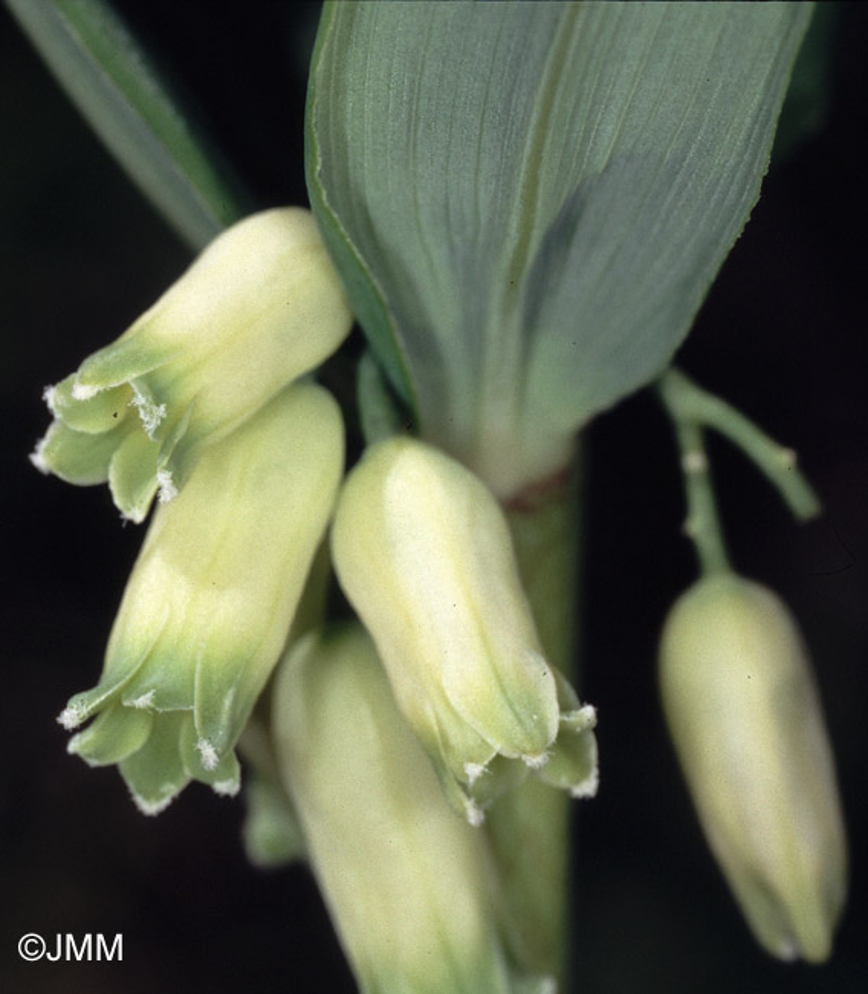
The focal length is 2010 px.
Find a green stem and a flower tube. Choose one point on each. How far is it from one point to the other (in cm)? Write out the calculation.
Green stem: pixel (541, 805), depth ≈ 8.8 cm
Flower tube: pixel (213, 601), depth ≈ 7.4 cm
Offset in the image plane ≈ 1.6 cm
Depth offset = 8.8 − 7.4 = 1.4 cm
Total distance = √(offset in the image plane² + depth offset²) = √(1.6² + 1.4²) = 2.1 cm
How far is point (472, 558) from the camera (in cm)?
7.4
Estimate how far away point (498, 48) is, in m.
0.069
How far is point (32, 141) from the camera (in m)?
0.113
